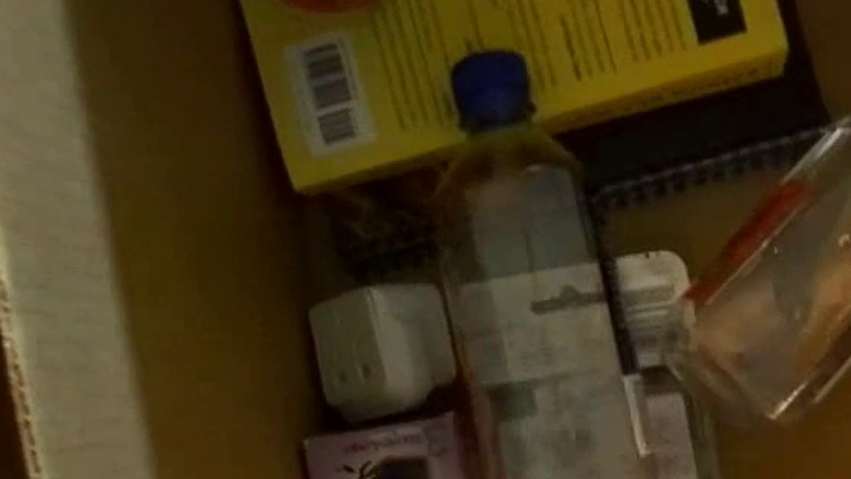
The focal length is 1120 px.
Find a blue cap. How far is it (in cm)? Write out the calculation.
Location: (489, 77)
Opposite edges: (453, 96), (528, 80)
Size in pixels = sqrt((528 - 453)^2 + (96 - 80)^2) = 77 px
Real size: about 3.0 cm
Distance = focal length * real size / size in pixels = 1120 * 3.0 / 77 = 43.6 cm
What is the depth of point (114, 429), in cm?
28.7
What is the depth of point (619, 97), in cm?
45.0
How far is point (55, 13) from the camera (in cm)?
29.7
